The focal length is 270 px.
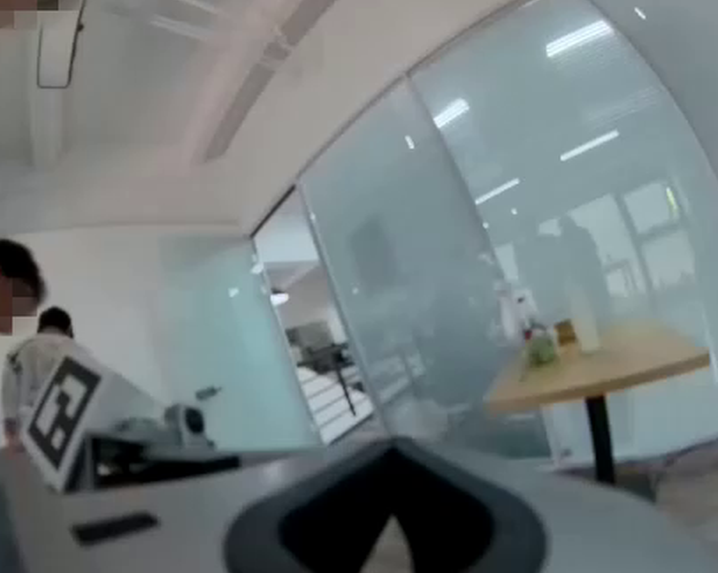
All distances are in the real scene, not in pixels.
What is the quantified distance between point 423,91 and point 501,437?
78.04 inches

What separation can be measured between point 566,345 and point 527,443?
2.165 feet

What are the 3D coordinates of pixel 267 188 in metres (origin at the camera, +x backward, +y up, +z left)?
(-2.356, 0.895, 0.831)

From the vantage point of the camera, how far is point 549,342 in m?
0.742

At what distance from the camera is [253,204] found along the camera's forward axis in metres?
2.531

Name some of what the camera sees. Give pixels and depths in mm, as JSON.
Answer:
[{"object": "table", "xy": [623, 365], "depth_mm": 452}]

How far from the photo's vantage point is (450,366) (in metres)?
1.360

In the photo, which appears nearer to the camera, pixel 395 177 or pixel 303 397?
pixel 395 177

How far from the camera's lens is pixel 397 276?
1.544m

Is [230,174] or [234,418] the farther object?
[230,174]

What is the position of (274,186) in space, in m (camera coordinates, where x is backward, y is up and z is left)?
(-2.273, 0.877, 0.739)

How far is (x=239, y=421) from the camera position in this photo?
1.981 meters

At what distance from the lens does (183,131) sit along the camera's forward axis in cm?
232.8

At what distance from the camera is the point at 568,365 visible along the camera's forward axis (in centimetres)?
62.0

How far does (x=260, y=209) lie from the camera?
2.449 metres

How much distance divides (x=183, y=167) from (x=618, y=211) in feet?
12.155

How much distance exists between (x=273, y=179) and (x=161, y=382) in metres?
1.913

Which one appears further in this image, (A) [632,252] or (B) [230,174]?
(B) [230,174]
